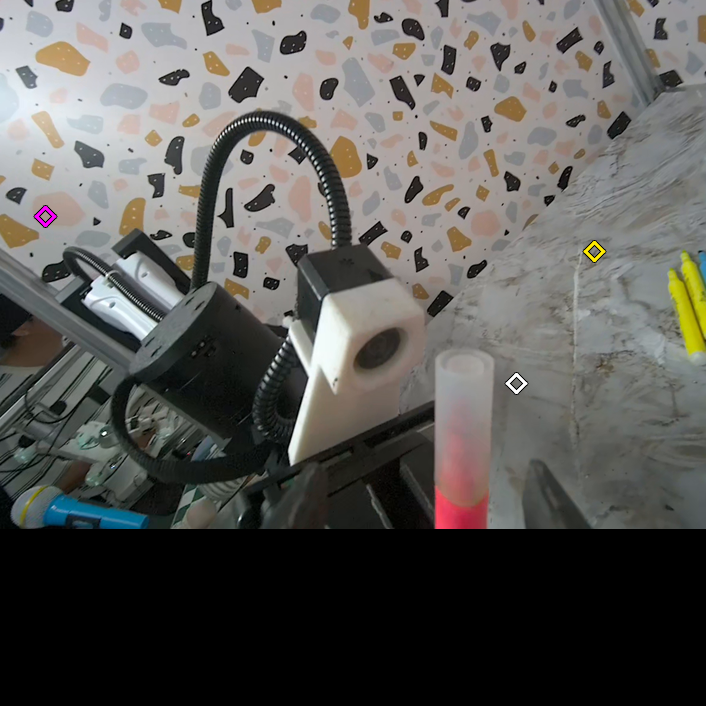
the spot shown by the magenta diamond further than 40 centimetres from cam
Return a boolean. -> true
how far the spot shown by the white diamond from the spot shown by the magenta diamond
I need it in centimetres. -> ~73.0 centimetres
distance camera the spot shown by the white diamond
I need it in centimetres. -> ~47.0 centimetres
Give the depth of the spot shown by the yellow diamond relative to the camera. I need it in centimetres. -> ~51.7 centimetres
